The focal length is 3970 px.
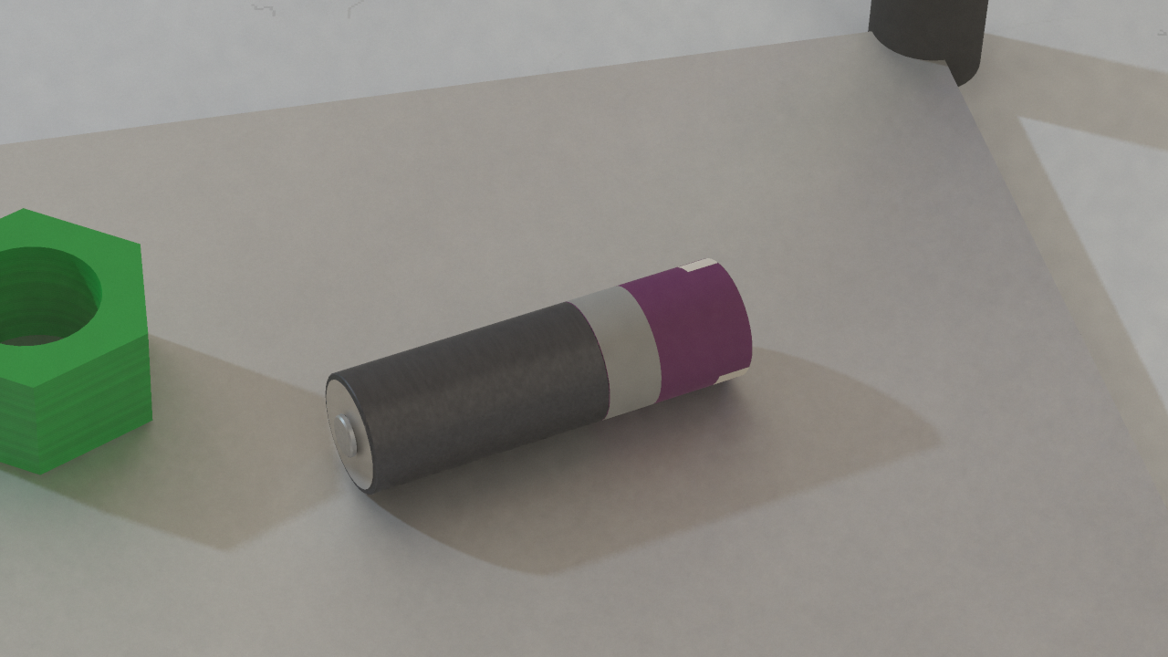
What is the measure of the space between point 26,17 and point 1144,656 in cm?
25.7

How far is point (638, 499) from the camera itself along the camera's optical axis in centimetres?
66.0

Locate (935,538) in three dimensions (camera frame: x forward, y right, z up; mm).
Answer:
(655, 58, -35)

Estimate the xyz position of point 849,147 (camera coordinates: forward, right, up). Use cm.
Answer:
(72.8, 4.9, 3.3)

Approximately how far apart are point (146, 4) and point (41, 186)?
6.5cm

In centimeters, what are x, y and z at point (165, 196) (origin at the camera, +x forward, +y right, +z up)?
(71.1, -7.5, 2.4)

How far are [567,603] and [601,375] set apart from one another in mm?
41

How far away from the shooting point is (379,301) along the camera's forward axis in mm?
693

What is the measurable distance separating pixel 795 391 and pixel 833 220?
0.150 feet

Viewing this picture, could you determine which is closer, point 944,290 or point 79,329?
point 79,329

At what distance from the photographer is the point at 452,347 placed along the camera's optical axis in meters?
0.655

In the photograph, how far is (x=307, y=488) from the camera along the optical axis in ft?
2.161

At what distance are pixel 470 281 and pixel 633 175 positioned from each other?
42mm

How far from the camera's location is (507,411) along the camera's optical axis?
2.141 feet

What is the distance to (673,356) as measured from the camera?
2.176 feet

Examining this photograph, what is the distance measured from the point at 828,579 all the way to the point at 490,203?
4.22 inches

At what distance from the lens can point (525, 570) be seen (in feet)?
2.122

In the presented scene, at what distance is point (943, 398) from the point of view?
26.78 inches

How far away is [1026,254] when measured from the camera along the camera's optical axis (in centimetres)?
70.8

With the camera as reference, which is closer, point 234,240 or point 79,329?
point 79,329
